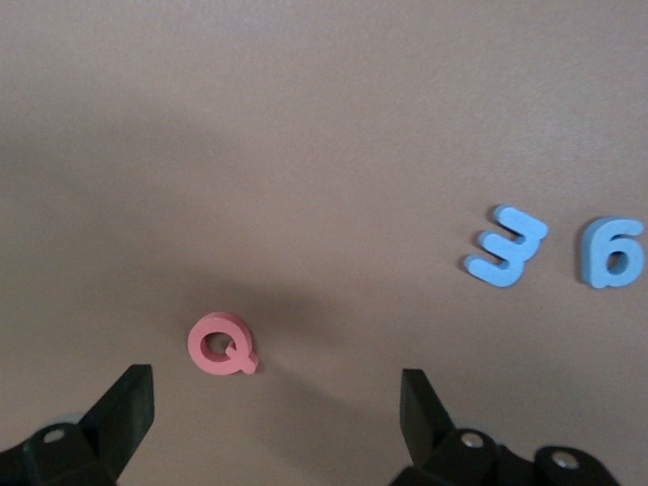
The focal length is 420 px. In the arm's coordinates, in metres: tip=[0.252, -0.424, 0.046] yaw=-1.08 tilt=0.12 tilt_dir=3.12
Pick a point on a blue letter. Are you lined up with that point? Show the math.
Blue letter: at (603, 240)
Where the gripper would land: (291, 326)
Gap right in the image ≈ 0.148 m
Gap up in the image ≈ 0.047 m
Image right, in the arm's axes = (cos(yaw), sin(yaw)) = (cos(-1.08), sin(-1.08)) = (0.471, -0.882)
Image up, in the arm's axes = (-sin(yaw), cos(yaw)) = (0.882, 0.471)
Move = gap right × image right + gap up × image up = 0.148 × (0.471, -0.882) + 0.047 × (0.882, 0.471) = (0.111, -0.108) m
New position = tip + move = (0.252, -0.424) + (0.111, -0.108) = (0.363, -0.532) m
Distance to move = √(0.111² + (-0.108)²) = 0.155 m
Lined up (within 0.02 m)? 0.155 ≥ 0.02, so no
